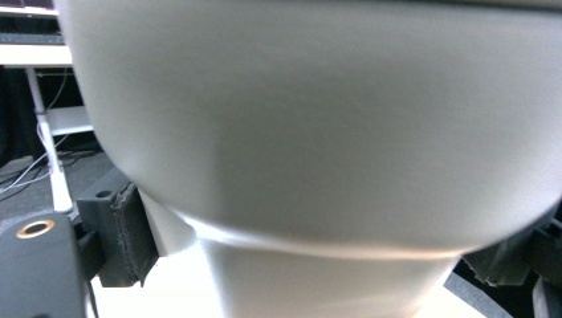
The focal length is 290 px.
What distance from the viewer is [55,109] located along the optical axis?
1.490 metres

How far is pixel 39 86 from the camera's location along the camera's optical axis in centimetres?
137.0

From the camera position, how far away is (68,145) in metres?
1.734

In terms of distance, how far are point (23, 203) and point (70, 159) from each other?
1.396 ft

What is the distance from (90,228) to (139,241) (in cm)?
1.2

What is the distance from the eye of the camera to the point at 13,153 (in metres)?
1.604

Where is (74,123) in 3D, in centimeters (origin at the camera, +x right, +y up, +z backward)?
(-110.8, 19.0, -153.2)

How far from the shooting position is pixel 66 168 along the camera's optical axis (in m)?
1.683

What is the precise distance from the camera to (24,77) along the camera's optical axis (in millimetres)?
1414

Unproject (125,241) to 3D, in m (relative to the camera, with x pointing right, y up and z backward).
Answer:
(-0.041, -0.022, -0.074)

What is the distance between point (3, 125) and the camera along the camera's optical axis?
152.5 cm

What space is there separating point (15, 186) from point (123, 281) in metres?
1.950

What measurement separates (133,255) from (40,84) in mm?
1771

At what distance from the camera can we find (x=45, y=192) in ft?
4.873

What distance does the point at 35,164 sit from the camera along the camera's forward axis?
1.612m

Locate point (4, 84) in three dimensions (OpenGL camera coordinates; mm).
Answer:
(-1413, 384, -1462)
